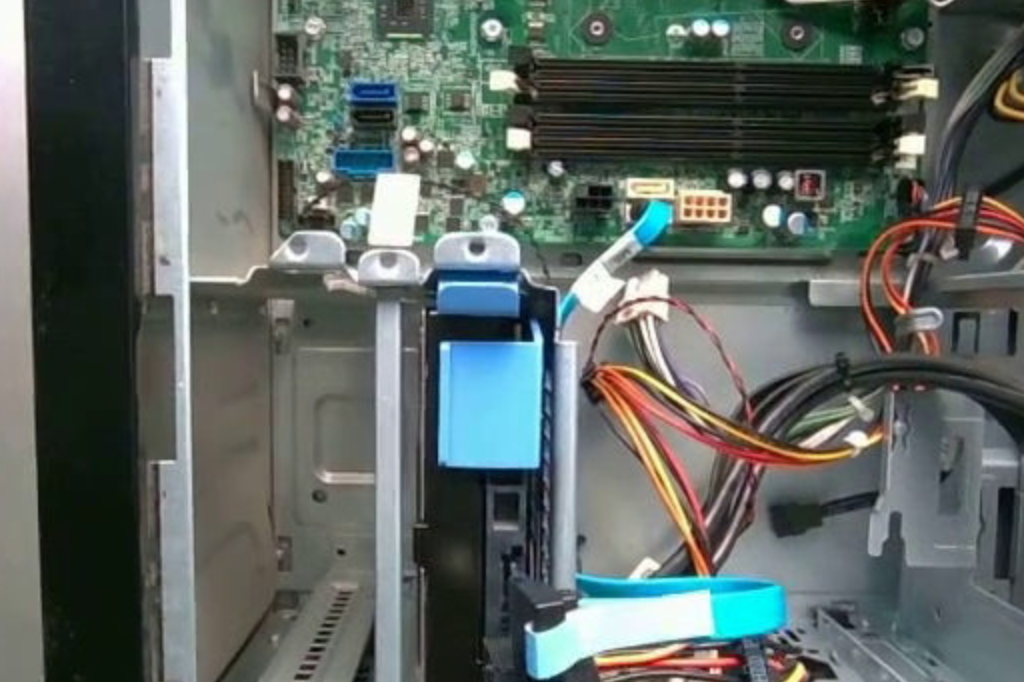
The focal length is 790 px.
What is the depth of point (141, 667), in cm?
15.0
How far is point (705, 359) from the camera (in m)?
0.318
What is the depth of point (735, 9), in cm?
29.7
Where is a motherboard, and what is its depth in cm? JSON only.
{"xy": [577, 53], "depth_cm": 29.7}
